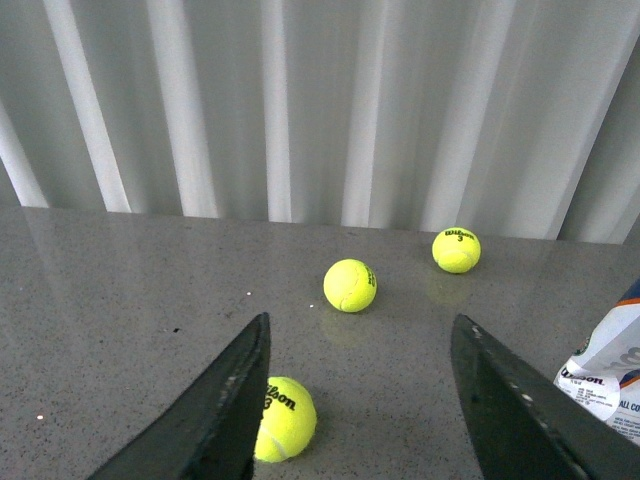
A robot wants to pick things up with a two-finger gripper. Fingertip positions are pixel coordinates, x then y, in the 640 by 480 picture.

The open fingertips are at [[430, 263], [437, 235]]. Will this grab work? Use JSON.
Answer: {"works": false, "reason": "slips"}

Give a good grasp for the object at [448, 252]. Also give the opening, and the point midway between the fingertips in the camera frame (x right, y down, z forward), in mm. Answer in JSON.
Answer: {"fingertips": [[430, 253], [485, 255]], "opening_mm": 84, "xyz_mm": [206, 13, 590]}

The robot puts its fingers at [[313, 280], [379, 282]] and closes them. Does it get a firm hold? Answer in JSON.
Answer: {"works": true}

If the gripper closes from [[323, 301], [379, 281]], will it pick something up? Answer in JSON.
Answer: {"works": true}

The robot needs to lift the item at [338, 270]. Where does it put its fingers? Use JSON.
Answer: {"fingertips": [[317, 289], [381, 288]]}

